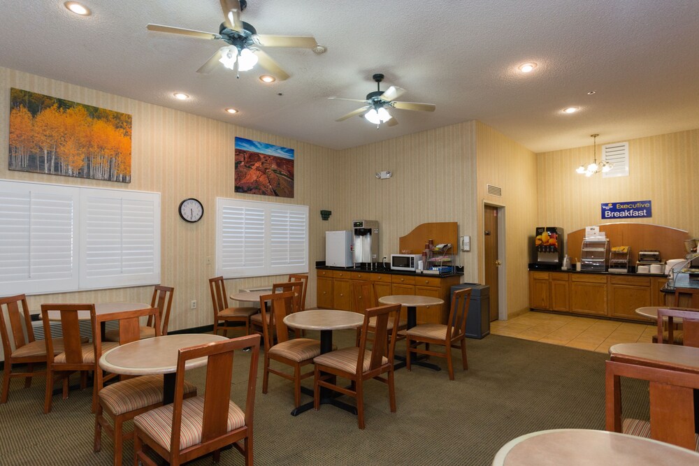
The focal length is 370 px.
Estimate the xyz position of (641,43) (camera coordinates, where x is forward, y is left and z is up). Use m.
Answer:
(3.67, -2.92, 1.90)

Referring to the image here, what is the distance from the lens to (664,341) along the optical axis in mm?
3602

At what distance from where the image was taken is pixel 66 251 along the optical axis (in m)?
4.58

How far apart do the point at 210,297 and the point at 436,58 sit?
474 centimetres

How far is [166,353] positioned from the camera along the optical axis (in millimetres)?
2389

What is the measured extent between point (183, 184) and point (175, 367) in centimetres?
417

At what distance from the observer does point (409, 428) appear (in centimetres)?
291

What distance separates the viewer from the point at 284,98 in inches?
203

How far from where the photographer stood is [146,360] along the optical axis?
7.41ft

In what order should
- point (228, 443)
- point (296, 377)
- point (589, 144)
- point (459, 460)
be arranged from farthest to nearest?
point (589, 144) > point (296, 377) > point (459, 460) > point (228, 443)

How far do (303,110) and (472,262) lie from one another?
363cm

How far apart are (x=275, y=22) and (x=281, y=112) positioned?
2.37 meters

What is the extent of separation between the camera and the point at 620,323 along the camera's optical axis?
6672mm

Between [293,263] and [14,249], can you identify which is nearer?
[14,249]

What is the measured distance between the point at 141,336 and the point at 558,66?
18.2ft

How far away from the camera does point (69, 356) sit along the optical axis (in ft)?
10.2

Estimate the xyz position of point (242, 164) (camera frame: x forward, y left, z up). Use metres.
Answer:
(6.43, 1.87, 1.20)

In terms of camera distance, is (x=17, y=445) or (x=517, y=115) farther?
(x=517, y=115)

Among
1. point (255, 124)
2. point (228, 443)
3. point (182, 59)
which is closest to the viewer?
point (228, 443)

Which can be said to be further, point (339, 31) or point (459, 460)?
point (339, 31)

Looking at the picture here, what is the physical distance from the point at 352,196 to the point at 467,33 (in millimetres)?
4624

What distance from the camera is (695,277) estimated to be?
4.32 meters

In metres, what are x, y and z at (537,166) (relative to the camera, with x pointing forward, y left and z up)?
(8.28, -4.23, 1.50)
